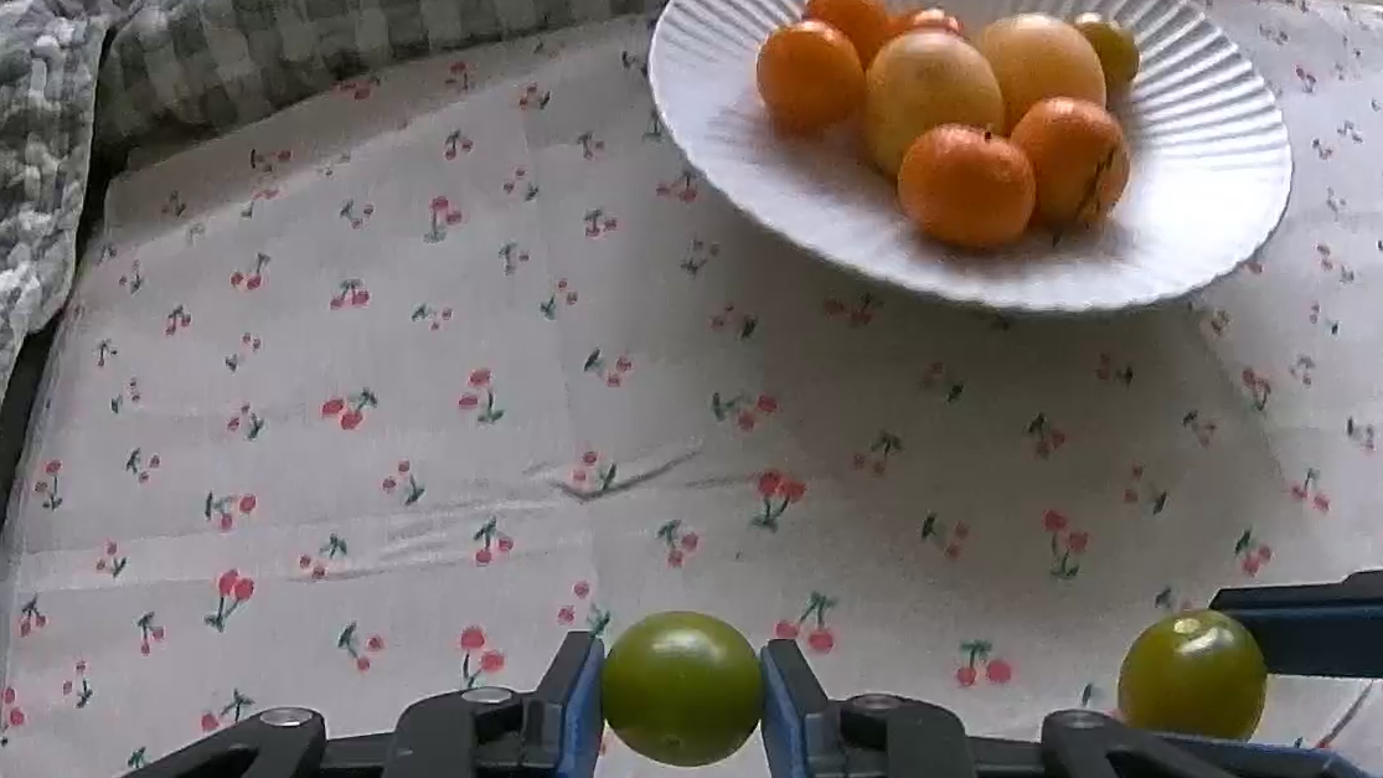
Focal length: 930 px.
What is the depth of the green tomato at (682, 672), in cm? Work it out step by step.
True size ≈ 2.6 cm
Edges: (682, 612), (682, 764)
Apparent size = 764 - 612 = 152 px
Depth = focal length × true size / apparent size = 930 × 2.6 / 152 = 15.9 cm
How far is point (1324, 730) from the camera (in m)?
0.189
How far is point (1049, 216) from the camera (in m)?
0.246
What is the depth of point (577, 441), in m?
0.253
